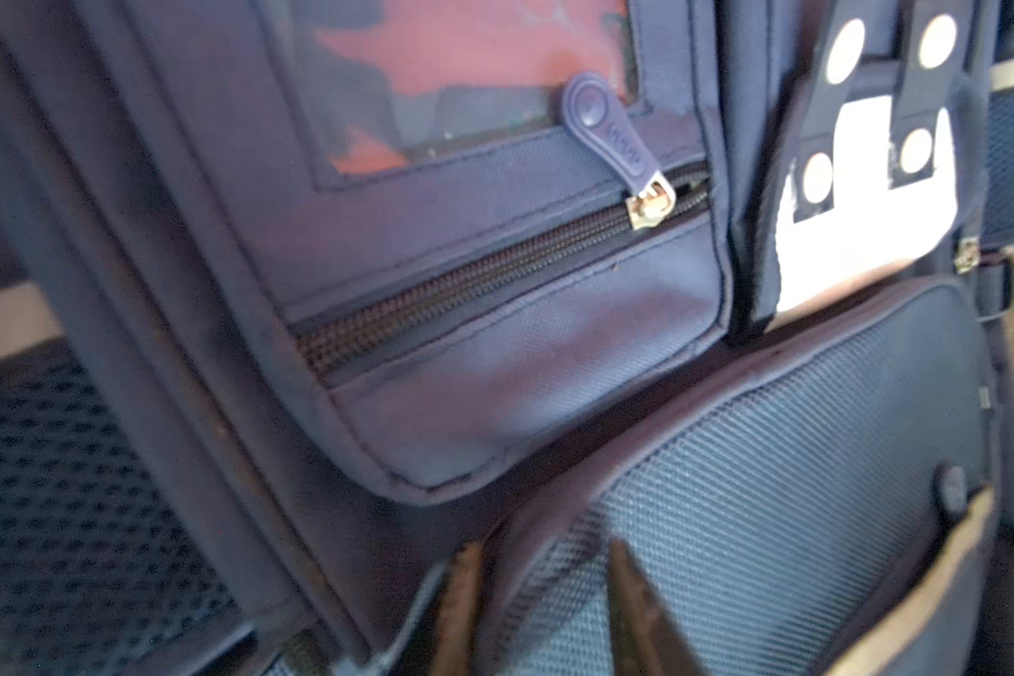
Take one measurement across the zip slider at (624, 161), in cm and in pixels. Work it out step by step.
Physical size ≈ 4.0 cm
Opposite edges: (570, 79), (662, 220)
Apparent size = √((662 − 570)² + (220 − 79)²) = 168 px
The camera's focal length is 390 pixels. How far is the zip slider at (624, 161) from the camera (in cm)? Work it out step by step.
Distance from the camera = focal length × physical size / apparent size = 390 × 4.0 / 168 = 9.3 cm
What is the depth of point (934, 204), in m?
0.17
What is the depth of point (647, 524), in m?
0.10
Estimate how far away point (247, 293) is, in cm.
6.9
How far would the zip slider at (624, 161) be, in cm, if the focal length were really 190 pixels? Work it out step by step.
Distance from the camera = focal length × physical size / apparent size = 190 × 4.0 / 168 = 4.5 cm
